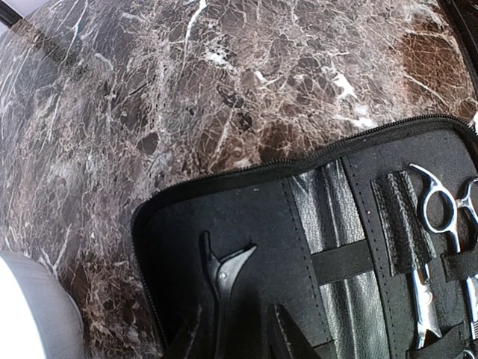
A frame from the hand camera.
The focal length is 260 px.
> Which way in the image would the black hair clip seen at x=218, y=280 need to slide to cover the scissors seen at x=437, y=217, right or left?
right
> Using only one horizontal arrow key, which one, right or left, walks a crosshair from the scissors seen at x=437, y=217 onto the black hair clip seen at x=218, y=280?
left
